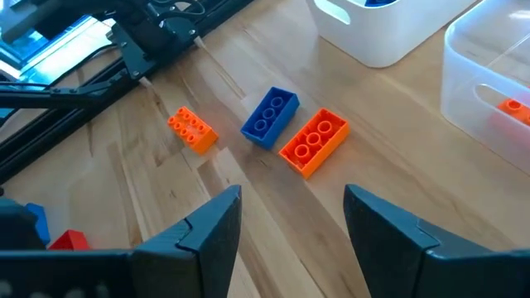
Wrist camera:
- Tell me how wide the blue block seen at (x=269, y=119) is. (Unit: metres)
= 0.039
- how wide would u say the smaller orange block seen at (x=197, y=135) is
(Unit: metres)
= 0.031
